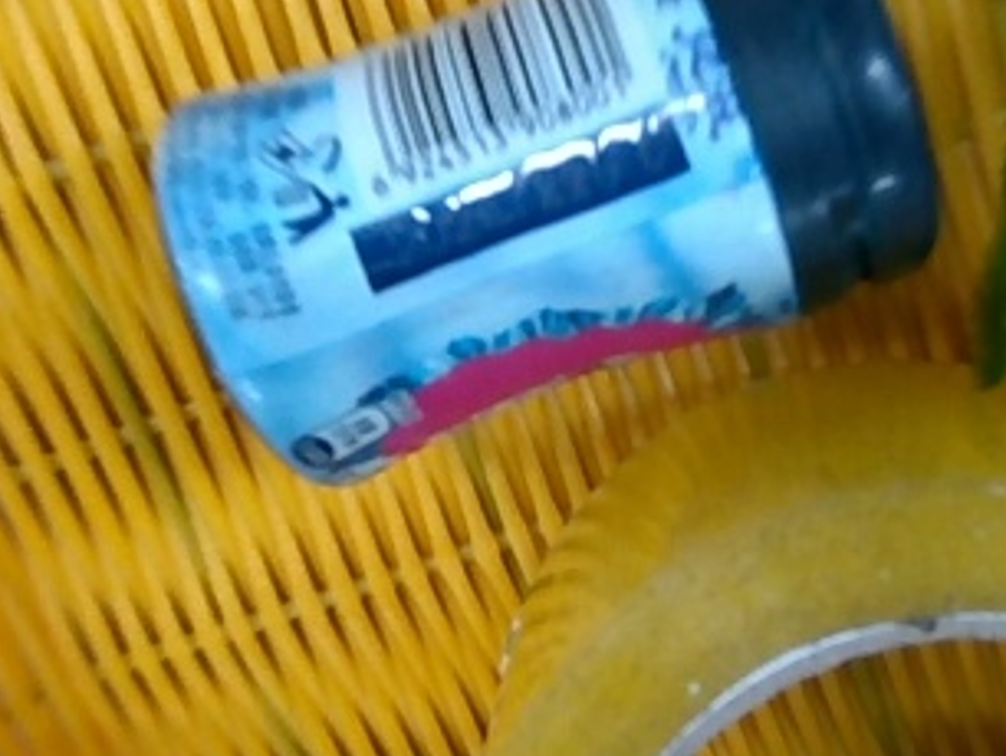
Q1. What distance is the blue-white label from the camera at (inches)? A rough figure will do. Answer in JSON.
A1. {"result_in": 5}

Q2. Could a parallel gripper set to 3 inches close around the blue-white label? Answer in JSON.
A2. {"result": true}

Q3. From the image, estimate how long the blue-white label really is. (Unit: inches) A rough figure will do. Answer in JSON.
A3. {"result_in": 2}

